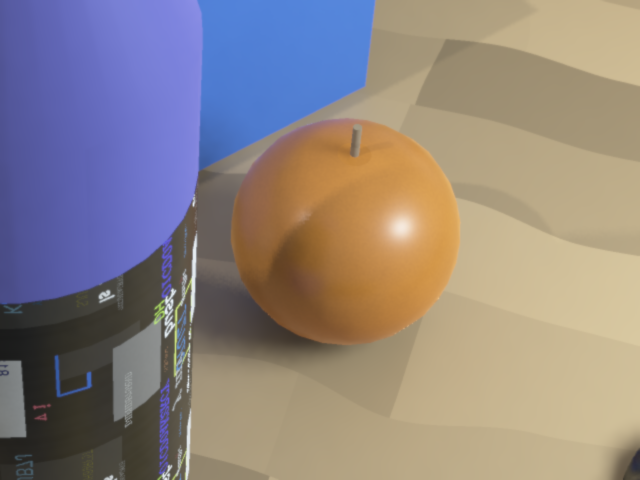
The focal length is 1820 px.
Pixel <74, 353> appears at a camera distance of 14.0 inches.
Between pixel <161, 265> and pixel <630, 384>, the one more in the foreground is pixel <161, 265>.
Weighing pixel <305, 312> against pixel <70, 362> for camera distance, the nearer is pixel <70, 362>.
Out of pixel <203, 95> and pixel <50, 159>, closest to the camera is pixel <50, 159>.
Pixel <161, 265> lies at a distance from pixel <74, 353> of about 0.9 inches.
